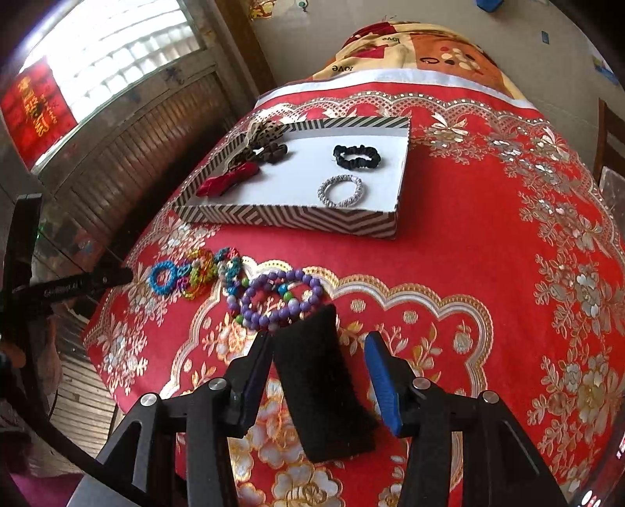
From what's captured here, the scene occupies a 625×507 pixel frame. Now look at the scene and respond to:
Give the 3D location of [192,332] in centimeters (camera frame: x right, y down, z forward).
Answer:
(-13.0, 6.0, 22.9)

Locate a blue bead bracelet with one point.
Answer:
(164, 277)

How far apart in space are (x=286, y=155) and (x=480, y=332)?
0.374 m

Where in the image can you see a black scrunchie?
(358, 156)

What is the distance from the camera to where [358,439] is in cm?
12.2

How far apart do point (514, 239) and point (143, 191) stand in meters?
0.730

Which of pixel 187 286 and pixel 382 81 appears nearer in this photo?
pixel 187 286

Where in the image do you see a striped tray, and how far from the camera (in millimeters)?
(296, 220), 244 millimeters

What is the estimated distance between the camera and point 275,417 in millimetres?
163

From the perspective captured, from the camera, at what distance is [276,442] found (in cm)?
15.2

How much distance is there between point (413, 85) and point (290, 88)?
0.987ft

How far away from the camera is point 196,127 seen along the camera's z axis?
1.841 feet

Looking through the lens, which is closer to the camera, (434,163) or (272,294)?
(272,294)

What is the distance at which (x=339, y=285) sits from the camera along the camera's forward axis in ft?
0.694

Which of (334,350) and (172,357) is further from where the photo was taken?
(172,357)

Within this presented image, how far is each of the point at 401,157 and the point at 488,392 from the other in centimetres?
30.8

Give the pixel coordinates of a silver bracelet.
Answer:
(339, 190)

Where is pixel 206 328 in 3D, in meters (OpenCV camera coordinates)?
(-0.111, 0.053, 0.227)

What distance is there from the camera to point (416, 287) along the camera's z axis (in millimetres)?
190

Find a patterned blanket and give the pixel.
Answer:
(409, 55)

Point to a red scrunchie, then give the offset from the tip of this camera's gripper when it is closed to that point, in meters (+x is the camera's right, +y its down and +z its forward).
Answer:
(229, 181), offset (-0.133, -0.184, 0.205)

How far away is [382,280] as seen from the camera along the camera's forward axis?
0.664ft

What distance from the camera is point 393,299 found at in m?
0.190
